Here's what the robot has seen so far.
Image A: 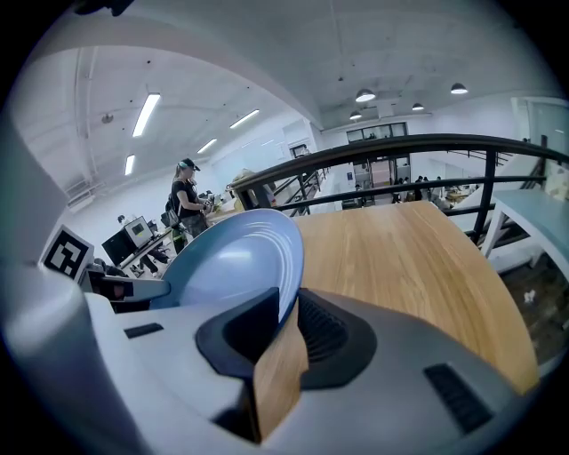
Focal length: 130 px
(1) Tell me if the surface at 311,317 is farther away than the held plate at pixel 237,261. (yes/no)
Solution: no
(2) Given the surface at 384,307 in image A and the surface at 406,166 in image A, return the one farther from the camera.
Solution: the surface at 406,166 in image A
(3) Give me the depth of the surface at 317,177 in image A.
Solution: 3034 mm
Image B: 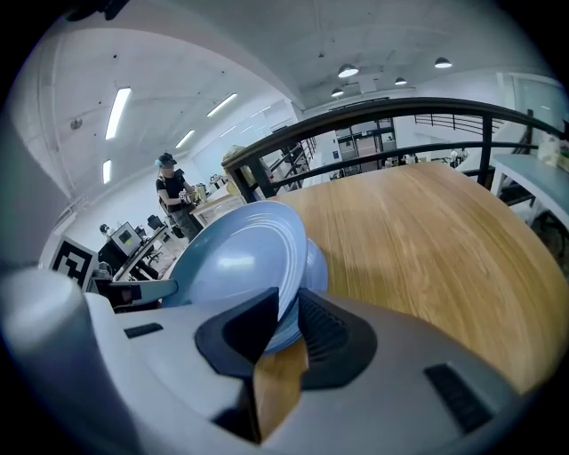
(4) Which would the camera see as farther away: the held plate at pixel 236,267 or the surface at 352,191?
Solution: the surface at 352,191
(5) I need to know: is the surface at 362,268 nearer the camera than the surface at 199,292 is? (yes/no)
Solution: no
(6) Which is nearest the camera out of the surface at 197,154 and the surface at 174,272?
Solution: the surface at 174,272
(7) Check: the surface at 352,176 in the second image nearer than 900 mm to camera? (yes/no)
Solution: yes
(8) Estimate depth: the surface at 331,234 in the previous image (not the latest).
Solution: 434 mm
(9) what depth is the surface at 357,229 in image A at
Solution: 409 mm
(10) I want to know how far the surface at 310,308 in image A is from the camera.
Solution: 81 mm
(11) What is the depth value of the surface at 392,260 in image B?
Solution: 184 mm
